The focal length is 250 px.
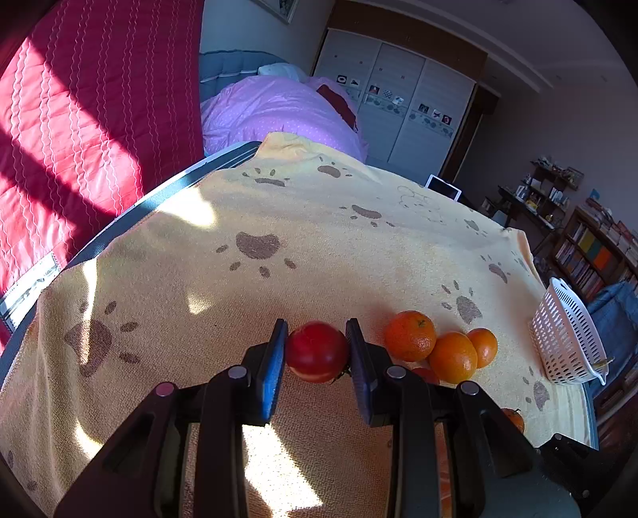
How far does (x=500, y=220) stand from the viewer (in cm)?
263.3

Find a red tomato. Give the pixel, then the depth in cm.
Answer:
[317,353], 10.0 cm

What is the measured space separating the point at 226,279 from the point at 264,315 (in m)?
0.04

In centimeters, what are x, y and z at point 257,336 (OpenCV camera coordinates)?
(-4.0, 5.0, 15.9)

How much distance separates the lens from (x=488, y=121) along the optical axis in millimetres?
3598

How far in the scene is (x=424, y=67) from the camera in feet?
8.09

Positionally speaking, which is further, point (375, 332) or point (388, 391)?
point (375, 332)

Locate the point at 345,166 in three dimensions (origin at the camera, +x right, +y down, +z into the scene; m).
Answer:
(0.057, -0.188, 0.450)

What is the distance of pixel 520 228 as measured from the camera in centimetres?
234.4

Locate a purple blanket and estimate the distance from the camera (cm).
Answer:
[279,112], 94.6 cm

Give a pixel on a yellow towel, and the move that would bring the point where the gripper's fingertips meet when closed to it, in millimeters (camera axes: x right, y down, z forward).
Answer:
(279, 223), offset (-39, -76, 126)

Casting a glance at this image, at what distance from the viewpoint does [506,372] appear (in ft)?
0.60

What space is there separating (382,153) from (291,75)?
2262 mm

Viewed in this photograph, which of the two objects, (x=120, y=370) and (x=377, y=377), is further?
(x=120, y=370)

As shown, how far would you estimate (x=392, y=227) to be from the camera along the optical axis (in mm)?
306

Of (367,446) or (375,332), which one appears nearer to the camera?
(367,446)

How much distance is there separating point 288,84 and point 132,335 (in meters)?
1.46

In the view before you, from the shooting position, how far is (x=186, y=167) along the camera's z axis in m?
0.83

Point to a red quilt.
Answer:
(80, 120)

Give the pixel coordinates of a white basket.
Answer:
[566, 339]

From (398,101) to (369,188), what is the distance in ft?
11.61

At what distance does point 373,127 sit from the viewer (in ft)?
10.59
